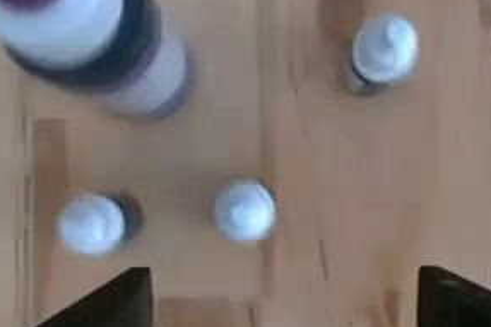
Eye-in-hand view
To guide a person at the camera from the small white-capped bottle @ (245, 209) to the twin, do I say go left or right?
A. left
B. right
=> A
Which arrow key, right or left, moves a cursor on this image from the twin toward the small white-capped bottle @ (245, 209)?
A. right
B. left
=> A
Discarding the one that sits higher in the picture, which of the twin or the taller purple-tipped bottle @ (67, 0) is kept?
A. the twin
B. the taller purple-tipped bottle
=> A
